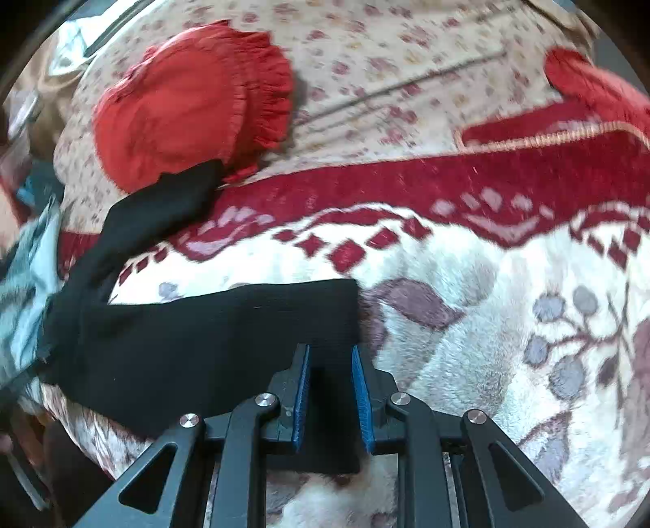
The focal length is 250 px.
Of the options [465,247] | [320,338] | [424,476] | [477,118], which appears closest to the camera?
[424,476]

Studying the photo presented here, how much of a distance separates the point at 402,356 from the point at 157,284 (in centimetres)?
23.7

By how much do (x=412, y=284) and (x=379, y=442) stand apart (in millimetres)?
113

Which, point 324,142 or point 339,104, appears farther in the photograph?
point 324,142

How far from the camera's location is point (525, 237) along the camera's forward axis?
153mm

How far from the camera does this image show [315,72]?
298 millimetres

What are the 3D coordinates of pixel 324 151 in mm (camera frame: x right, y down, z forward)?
(-4, -231, 377)

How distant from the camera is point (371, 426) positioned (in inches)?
2.74

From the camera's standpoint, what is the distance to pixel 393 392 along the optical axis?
0.267 feet

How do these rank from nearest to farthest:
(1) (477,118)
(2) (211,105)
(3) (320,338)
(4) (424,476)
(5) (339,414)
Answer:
(4) (424,476) → (5) (339,414) → (3) (320,338) → (2) (211,105) → (1) (477,118)

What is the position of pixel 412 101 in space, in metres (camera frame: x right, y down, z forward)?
(0.136, -0.298, 0.301)

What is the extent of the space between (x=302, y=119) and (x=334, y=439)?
421 mm

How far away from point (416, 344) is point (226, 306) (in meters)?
0.127

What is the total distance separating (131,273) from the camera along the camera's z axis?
240mm

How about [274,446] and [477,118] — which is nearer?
[274,446]

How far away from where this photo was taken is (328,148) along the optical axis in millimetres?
374

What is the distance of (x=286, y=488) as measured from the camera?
112mm

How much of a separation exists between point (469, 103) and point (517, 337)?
0.390m

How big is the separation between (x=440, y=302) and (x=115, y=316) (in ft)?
0.946

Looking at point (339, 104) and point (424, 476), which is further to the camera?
point (339, 104)

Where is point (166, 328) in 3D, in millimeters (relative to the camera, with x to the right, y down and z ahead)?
(-127, 32, 167)

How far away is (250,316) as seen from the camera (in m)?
0.157

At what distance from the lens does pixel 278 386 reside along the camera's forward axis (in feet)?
0.286
